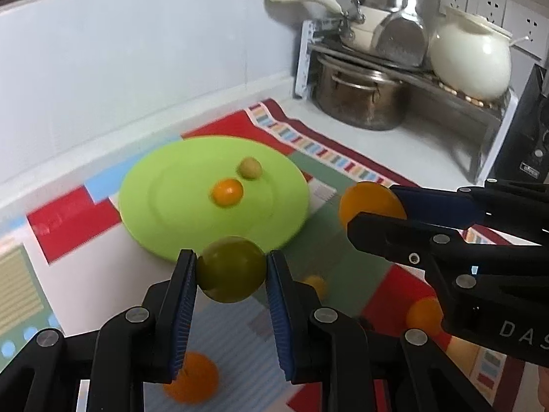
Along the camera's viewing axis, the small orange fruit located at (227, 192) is 33 centimetres out.
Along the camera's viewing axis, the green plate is 33 centimetres out.
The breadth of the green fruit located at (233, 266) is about 3 centimetres.
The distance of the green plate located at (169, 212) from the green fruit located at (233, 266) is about 24 centimetres.
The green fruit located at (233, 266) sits 11 centimetres from the camera.
